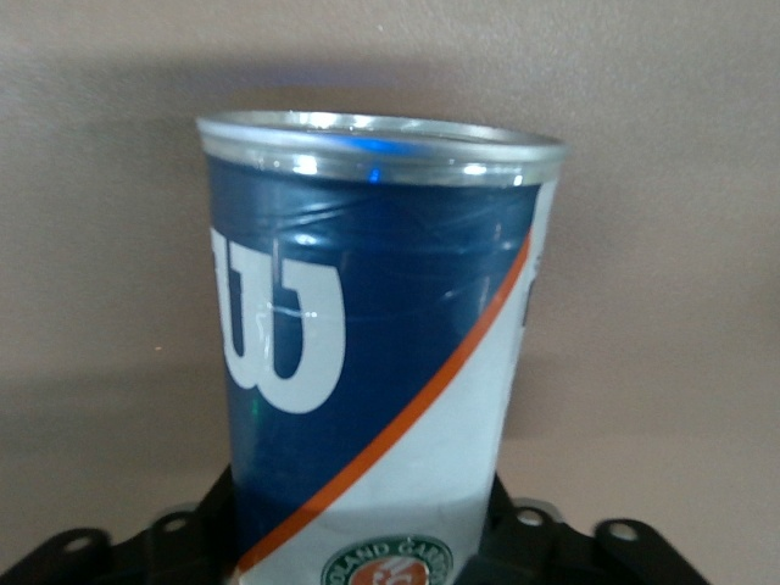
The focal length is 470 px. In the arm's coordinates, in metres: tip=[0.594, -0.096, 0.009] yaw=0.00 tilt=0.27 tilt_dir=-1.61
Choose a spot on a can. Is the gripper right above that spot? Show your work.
Can: at (378, 240)
Spot straight below the gripper: (363, 441)
Offset right in the image ≈ 0.010 m
Offset up in the image ≈ 0.095 m
Image right, in the arm's axes = (cos(yaw), sin(yaw)) = (cos(0.00), sin(0.00)) = (1.000, 0.000)
Image up, in the arm's axes = (-sin(yaw), cos(yaw)) = (0.000, 1.000)
Move = offset right × image right + offset up × image up = 0.010 × (1.000, 0.000) + 0.095 × (0.000, 1.000) = (0.010, 0.095) m
Target = tip + move = (0.594, -0.096) + (0.010, 0.095) = (0.604, -0.001) m
Distance to move = √(0.010² + 0.095²) = 0.096 m
Lined up (within 0.02 m)? 0.096 ≥ 0.02, so no
